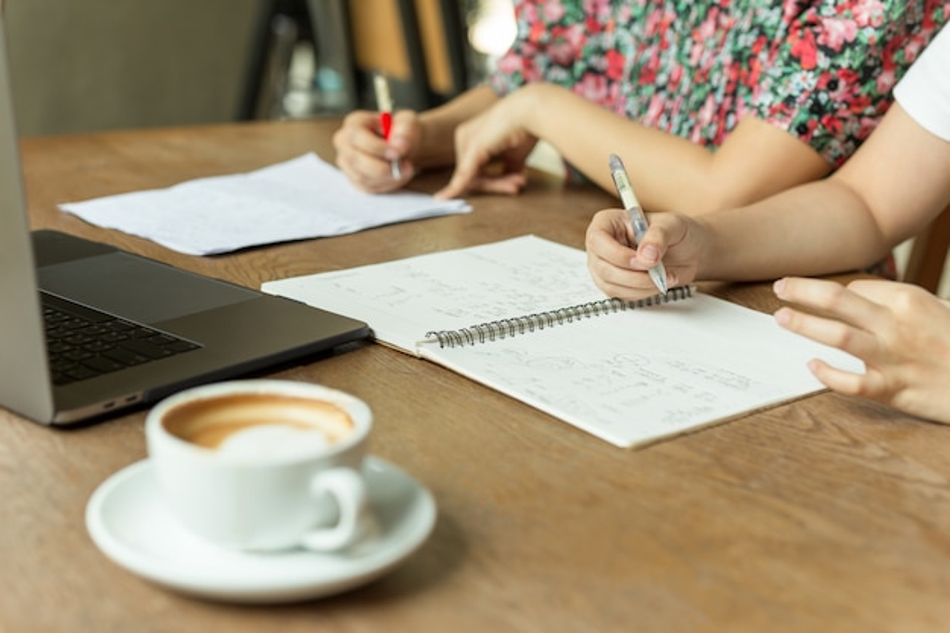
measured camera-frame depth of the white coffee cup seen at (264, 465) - 81.2 cm
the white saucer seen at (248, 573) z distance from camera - 82.7 cm
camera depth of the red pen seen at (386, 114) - 165.9 cm
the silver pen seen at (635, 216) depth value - 123.6 cm
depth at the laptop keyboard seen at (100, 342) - 108.0 cm
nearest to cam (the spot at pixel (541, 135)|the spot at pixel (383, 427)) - the spot at pixel (383, 427)
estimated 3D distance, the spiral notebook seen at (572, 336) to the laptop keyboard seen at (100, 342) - 29.7 cm
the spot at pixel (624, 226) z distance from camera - 126.9 cm
